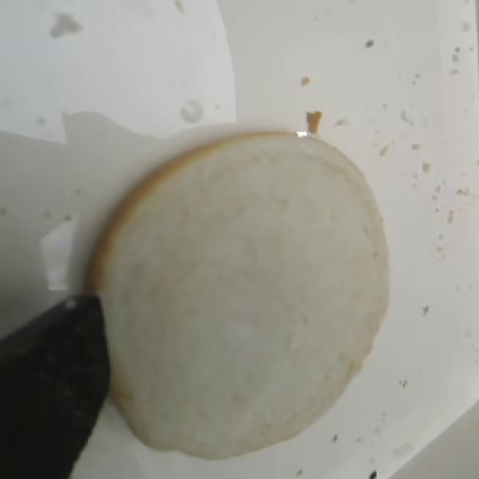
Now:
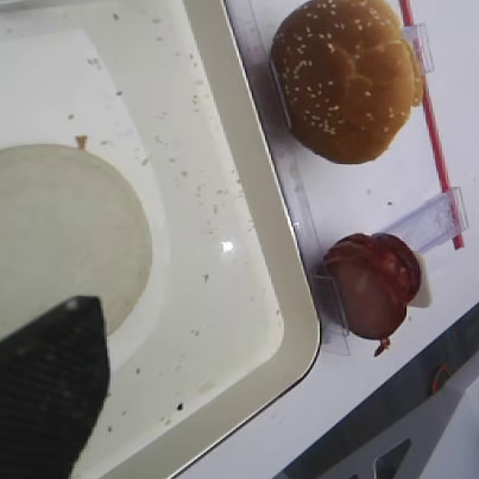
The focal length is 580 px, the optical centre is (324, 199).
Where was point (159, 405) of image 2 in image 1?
[352, 477]
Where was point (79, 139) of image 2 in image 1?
[310, 118]
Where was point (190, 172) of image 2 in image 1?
[432, 166]
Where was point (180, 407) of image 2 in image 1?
[372, 476]
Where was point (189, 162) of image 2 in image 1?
[434, 150]
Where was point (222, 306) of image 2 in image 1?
[436, 345]
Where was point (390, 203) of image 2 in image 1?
out of view
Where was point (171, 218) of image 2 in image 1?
[401, 231]
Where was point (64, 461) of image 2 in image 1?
on the gripper
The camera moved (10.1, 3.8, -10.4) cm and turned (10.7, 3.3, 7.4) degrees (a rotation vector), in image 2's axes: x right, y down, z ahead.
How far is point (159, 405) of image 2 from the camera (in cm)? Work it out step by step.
In image 1: (352, 477)
Lens distortion: small
Without the rotation = (352, 477) rotated by (-10.7, -3.3, -7.4) degrees = (367, 619)
Parallax in y = 619 - 405 = 214 px
Pixels from centre = 619 - 199 = 420 px
Depth = (focal length * move down - pixels from centre * move ahead) / parallax = (580 * 3.8 - 420 * (-10.4)) / 214 = (2204 - (-4368)) / 214 = 6572 / 214 = 30.7 cm
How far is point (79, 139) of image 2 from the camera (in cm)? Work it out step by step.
In image 1: (310, 118)
Lens distortion: small
Without the rotation = (310, 118) rotated by (-10.7, -3.3, -7.4) degrees = (273, 231)
Parallax in x = 273 - 79 = 194 px
Pixels from centre = 273 - 324 = -51 px
Depth = (focal length * move right - pixels from centre * move ahead) / parallax = (580 * 10.1 - (-51) * (-10.4)) / 194 = (5858 - 530.4) / 194 = 5327.6 / 194 = 27.5 cm
